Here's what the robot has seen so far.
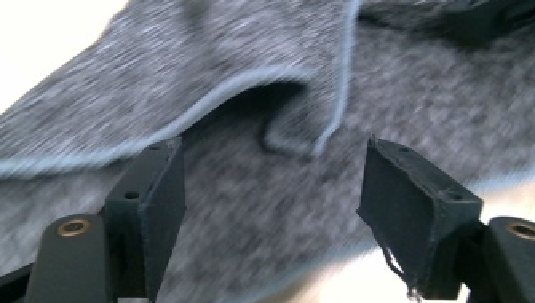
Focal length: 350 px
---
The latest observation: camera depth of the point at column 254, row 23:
139 mm
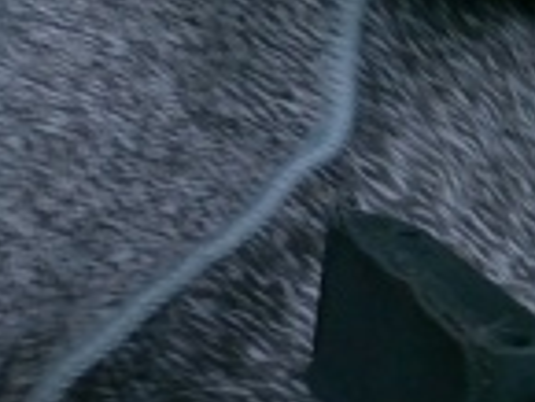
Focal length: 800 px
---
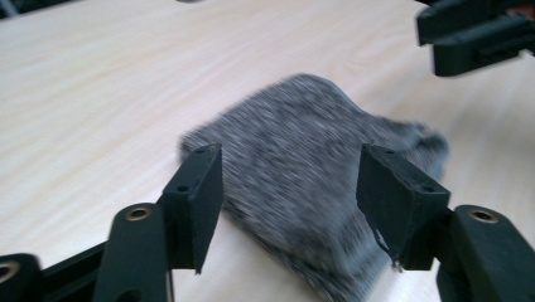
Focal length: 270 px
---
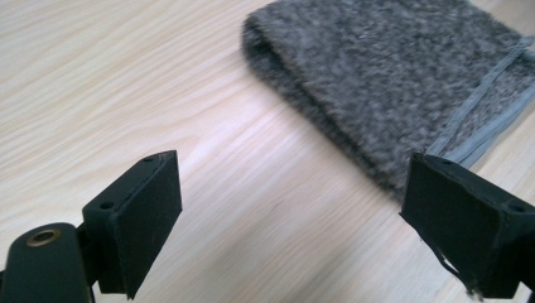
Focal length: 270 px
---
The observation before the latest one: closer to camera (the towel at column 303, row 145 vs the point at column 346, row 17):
The towel at column 303, row 145
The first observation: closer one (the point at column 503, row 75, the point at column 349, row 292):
The point at column 349, row 292
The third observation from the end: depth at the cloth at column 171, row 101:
152 mm
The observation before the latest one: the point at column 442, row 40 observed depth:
150 mm
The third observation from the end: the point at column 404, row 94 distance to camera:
170 mm
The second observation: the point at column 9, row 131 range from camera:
142 mm
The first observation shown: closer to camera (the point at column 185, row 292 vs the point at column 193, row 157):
The point at column 185, row 292
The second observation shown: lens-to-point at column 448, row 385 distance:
79 mm
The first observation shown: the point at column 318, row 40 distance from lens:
142 mm
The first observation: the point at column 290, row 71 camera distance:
117 mm
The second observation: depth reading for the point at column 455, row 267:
92 mm
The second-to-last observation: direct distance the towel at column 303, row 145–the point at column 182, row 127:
105 mm
